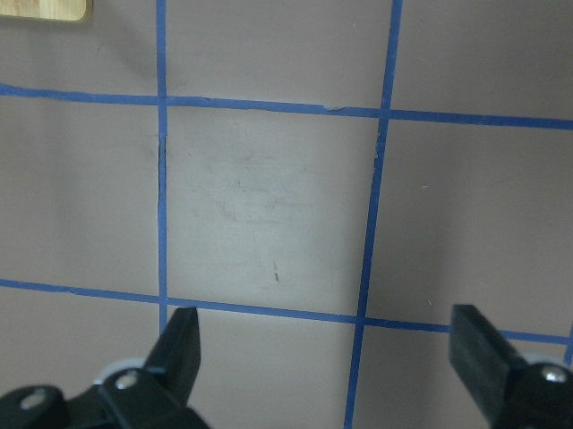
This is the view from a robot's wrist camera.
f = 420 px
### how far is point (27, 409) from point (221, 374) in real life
467 millimetres

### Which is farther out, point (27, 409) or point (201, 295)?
point (201, 295)

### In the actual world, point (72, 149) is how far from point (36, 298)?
201 millimetres

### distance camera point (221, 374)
526 millimetres

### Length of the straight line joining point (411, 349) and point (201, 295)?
256 millimetres

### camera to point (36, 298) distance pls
526 millimetres

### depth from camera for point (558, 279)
458 millimetres

